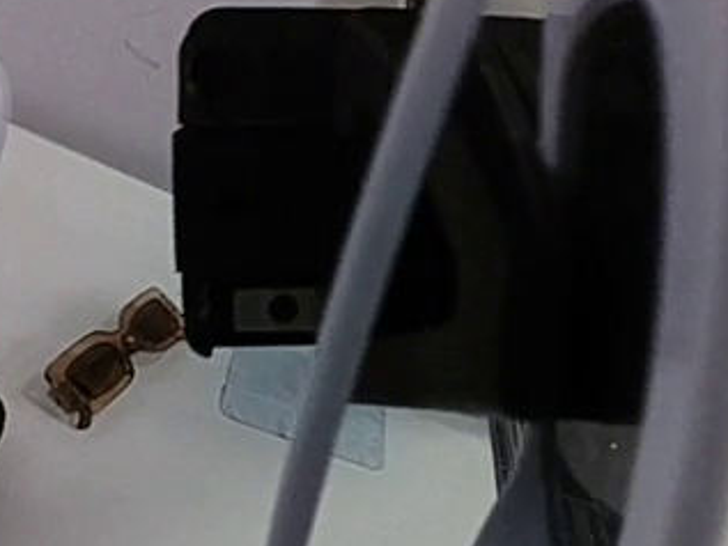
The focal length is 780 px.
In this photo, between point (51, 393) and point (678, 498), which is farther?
point (51, 393)

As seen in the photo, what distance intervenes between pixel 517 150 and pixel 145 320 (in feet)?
1.749

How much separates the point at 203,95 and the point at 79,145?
2.390 ft

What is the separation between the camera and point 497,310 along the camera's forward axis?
0.063 metres

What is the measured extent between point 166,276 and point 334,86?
0.571 meters

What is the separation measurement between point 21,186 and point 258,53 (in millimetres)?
626

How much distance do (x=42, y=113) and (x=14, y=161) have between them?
96 mm

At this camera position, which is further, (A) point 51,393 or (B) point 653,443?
(A) point 51,393

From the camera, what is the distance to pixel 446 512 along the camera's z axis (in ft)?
1.889

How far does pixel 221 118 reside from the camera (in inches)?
5.25

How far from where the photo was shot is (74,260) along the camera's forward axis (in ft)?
2.065

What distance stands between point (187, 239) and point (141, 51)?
0.671 metres

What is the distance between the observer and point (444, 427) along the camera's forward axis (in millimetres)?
665

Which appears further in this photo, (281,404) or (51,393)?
(281,404)

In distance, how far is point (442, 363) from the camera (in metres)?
0.076

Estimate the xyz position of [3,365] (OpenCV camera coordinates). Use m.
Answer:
(-0.250, 0.061, 0.501)

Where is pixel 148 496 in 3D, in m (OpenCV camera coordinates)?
(-0.138, 0.139, 0.470)

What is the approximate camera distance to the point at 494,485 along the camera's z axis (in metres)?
0.628

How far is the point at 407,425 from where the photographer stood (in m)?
0.646

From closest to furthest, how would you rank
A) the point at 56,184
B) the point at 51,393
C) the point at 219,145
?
the point at 219,145, the point at 51,393, the point at 56,184

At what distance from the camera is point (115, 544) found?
429 millimetres

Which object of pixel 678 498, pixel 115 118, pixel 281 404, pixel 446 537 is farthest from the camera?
pixel 115 118

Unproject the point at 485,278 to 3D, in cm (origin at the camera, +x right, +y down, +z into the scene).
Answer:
(1.0, 0.0, 6.5)
